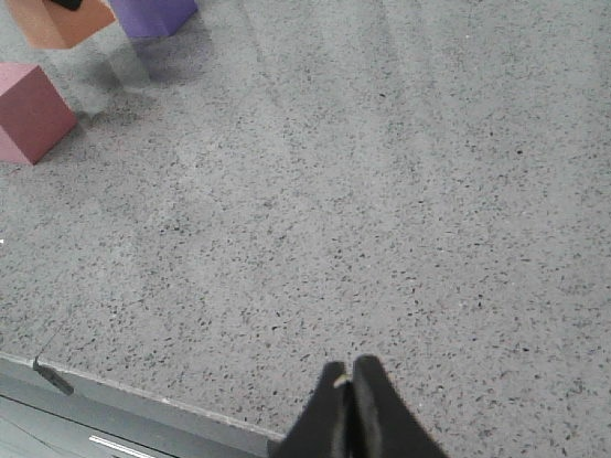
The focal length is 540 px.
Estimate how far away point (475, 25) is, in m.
0.466
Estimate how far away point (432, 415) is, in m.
0.248
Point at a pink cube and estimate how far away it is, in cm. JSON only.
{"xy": [35, 116], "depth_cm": 45.8}
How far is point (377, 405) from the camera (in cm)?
9.1
